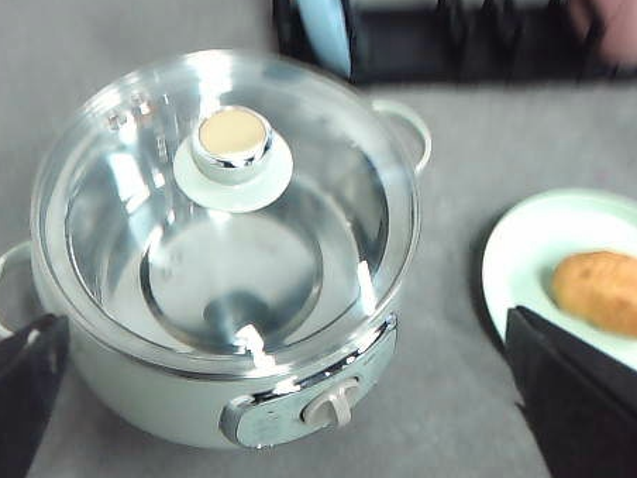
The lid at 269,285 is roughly 238 millimeters across.
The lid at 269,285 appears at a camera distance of 491 millimeters.
